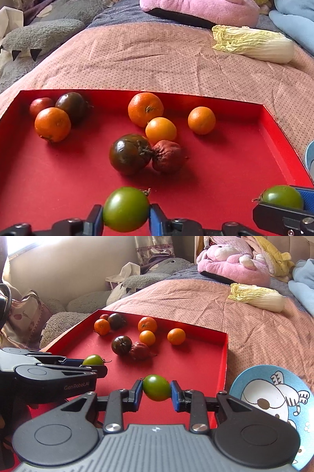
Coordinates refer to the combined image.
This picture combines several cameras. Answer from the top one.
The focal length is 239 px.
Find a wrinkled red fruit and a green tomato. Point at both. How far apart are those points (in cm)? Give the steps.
Wrinkled red fruit: at (168, 156), depth ≈ 21.5 cm
Green tomato: at (125, 213), depth ≈ 14.1 cm
Offset in the image plane ≈ 5.1 cm
Depth offset = 21.5 − 14.1 = 7.4 cm
Total distance = √(offset in the image plane² + depth offset²) = √(5.1² + 7.4²) = 9.0 cm
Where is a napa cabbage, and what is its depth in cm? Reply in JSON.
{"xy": [252, 43], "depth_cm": 44.3}
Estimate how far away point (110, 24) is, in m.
0.60
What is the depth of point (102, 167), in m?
0.24
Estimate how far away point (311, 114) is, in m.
0.32
